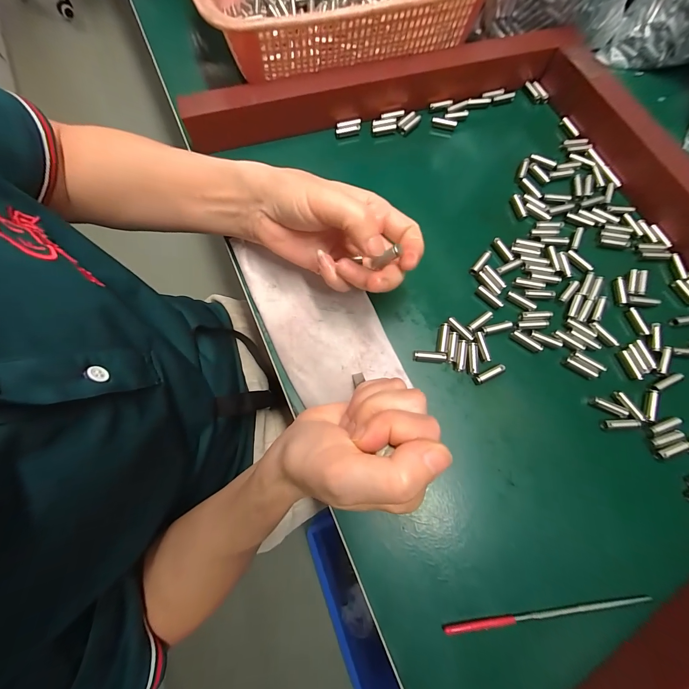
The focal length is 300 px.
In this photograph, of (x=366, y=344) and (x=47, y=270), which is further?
(x=366, y=344)

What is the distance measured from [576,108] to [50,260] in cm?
45.9

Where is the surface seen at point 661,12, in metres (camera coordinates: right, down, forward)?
(0.318, -0.333, 0.302)

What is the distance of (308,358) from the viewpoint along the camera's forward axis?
0.770ft

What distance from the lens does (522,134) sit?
419mm

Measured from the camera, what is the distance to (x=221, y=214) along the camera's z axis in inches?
8.86

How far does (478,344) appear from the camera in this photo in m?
0.24

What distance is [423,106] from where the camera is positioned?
1.049 feet

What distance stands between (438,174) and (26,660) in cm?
63.2

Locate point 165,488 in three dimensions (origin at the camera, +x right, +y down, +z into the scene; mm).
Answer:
(-133, 107, 224)

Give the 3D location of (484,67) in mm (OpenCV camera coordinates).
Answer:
(139, -275, 298)

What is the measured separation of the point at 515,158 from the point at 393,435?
1.636 feet

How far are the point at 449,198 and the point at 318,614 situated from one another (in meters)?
0.98

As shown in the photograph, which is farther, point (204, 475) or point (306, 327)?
point (204, 475)

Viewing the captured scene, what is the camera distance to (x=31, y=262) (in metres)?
0.16

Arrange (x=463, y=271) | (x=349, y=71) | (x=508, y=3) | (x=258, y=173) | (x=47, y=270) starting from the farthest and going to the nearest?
(x=463, y=271) > (x=508, y=3) > (x=349, y=71) > (x=258, y=173) > (x=47, y=270)

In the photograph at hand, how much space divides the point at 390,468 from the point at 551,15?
1.507 ft

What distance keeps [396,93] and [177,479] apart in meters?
0.41

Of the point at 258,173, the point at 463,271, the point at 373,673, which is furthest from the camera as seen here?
the point at 373,673

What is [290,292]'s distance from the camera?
253 mm

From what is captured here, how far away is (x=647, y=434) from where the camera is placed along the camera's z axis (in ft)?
0.74

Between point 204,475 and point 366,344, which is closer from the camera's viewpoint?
point 366,344

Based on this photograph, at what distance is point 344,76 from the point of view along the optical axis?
27.7cm
